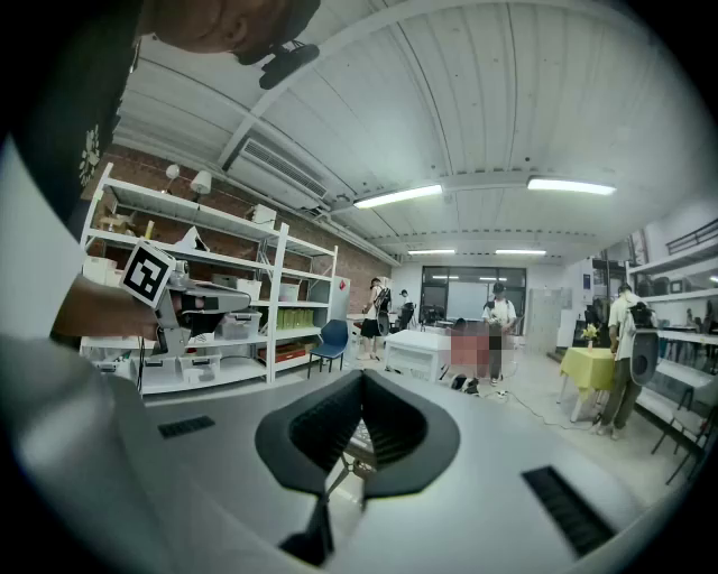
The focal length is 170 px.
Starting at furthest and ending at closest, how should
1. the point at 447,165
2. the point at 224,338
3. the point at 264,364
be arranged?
1. the point at 264,364
2. the point at 447,165
3. the point at 224,338

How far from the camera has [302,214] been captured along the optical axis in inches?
106.81

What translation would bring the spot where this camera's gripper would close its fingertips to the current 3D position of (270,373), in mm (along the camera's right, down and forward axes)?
(-1144, 1021, 1725)

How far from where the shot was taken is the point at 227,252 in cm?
188.7

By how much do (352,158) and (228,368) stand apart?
3001 millimetres

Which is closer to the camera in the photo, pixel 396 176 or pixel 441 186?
pixel 441 186

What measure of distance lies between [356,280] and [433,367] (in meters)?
3.19

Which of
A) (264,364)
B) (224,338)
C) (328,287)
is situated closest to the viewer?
(224,338)

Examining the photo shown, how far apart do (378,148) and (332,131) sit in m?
0.55

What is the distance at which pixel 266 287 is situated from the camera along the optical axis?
2.36m

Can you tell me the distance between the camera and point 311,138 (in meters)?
1.49

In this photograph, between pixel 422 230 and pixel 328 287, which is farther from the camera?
pixel 422 230

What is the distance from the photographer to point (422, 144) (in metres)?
1.46

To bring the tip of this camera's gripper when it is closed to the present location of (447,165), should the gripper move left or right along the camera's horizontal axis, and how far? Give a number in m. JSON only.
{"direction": "right", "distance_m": 1.034}

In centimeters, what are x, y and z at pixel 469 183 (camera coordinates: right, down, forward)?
(132.8, -131.2, 171.7)

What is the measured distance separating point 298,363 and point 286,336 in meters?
0.50

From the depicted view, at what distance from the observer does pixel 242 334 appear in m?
1.57

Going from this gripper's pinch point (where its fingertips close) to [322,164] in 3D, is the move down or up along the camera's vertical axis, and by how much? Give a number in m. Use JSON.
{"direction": "up", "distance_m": 1.699}

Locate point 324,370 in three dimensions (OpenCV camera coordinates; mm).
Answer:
(-602, 1296, 2470)

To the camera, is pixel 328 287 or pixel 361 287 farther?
pixel 361 287

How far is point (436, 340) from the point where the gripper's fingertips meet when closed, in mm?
1966

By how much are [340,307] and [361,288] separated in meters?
1.69

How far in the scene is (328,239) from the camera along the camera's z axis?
136.11 inches

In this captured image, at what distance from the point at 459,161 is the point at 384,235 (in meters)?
2.88

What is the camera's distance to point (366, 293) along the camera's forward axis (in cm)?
479.1

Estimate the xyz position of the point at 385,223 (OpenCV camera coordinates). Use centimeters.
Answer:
(49.5, -144.0, 363.0)

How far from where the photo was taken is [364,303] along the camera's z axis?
4728mm
